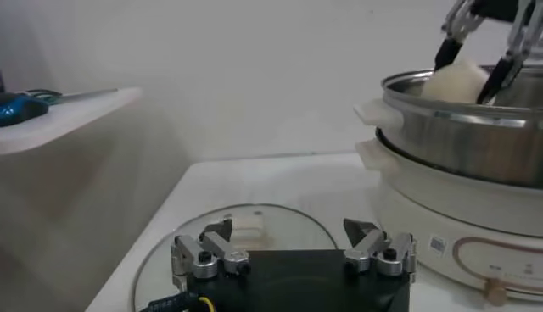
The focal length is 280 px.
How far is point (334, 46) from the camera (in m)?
0.61
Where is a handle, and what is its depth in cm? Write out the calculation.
Position in the image: (377, 115)
Opposite edges: (356, 114), (401, 114)
Apparent size = 401 - 356 = 45 px
Actual size ~ 5.4 cm
Depth = focal length * actual size / apparent size = 280 * 5.4 / 45 = 33.6 cm
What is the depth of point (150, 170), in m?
0.76
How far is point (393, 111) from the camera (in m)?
0.33
